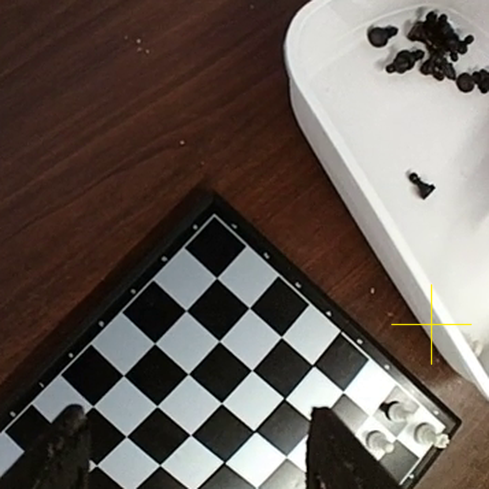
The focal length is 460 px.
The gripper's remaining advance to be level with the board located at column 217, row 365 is 6.5in.
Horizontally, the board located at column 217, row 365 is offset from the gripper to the right.
